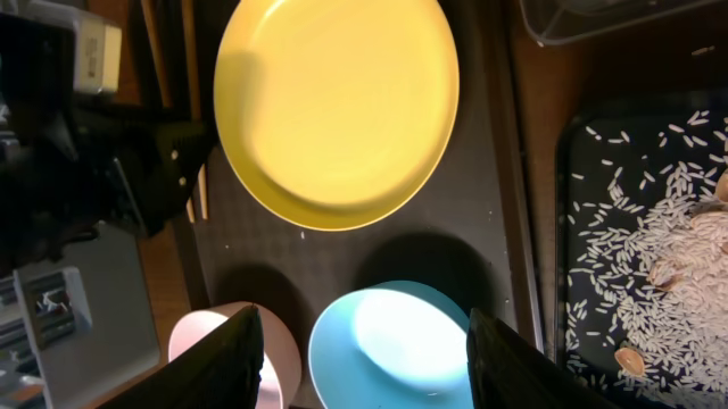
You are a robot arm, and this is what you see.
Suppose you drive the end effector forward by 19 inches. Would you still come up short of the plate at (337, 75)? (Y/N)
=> N
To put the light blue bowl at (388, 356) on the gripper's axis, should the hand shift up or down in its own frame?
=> down
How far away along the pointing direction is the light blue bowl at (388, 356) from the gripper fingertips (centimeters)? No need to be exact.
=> around 13 centimeters
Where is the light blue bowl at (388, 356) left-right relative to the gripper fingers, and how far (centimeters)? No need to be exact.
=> right: 2 centimeters
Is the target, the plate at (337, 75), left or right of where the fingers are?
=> left
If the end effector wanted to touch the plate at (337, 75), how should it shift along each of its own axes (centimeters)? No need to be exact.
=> left: 2 centimeters; up: 5 centimeters; forward: 20 centimeters
